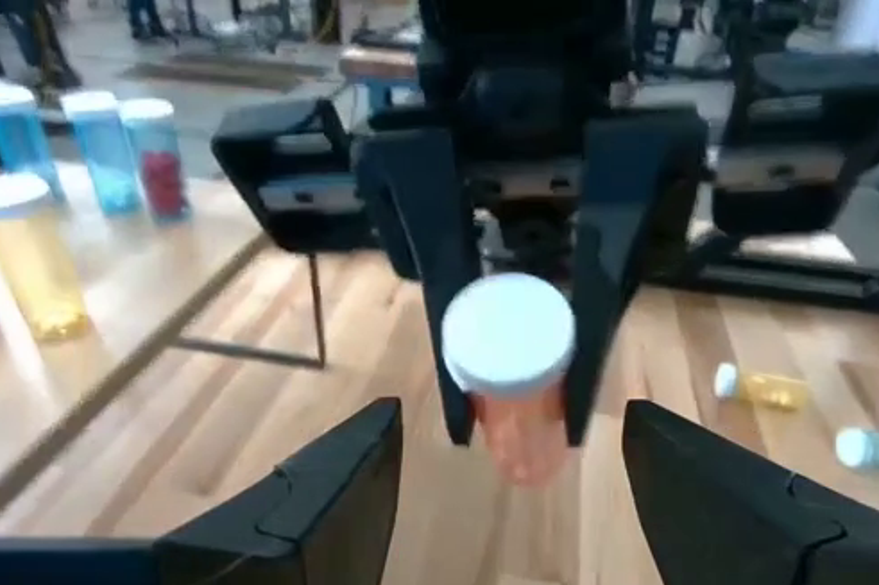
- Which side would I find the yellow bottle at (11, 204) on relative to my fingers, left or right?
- left
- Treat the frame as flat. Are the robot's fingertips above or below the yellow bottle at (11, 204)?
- below
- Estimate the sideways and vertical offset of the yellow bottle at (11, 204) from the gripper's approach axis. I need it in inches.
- 7.0 in to the left, then 1.0 in up
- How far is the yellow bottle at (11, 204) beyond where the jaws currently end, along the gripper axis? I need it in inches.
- 4.4 in
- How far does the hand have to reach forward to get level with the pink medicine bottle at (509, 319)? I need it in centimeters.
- 1.6 cm
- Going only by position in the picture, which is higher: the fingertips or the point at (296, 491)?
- the fingertips
